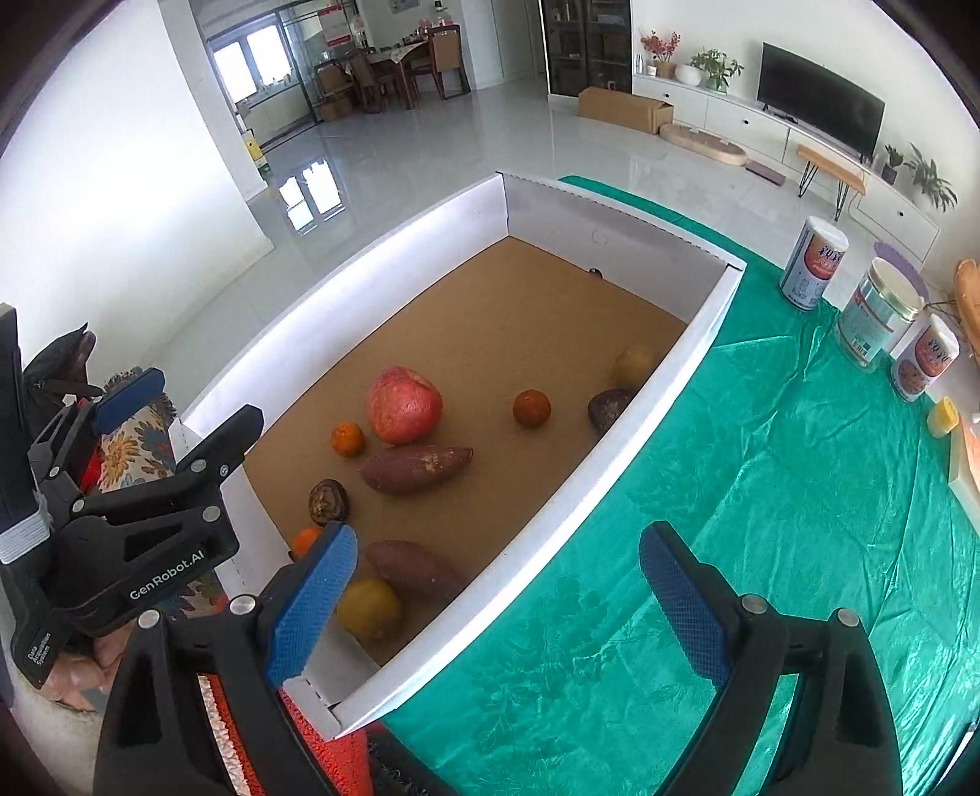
1. Of the two upright gridlines in a rule-of-thirds overlay, which one, left or right, is closer to the box @ (655, 261)?
right
2. If the picture were rotated 270 degrees clockwise, would the orange @ (345, 438) appear below or above the brown round fruit @ (532, 407)?
below
3. If columns are counted from the image's left edge, is the brown round fruit @ (532, 407)'s column number minus the orange @ (345, 438)'s negative or positive?
positive
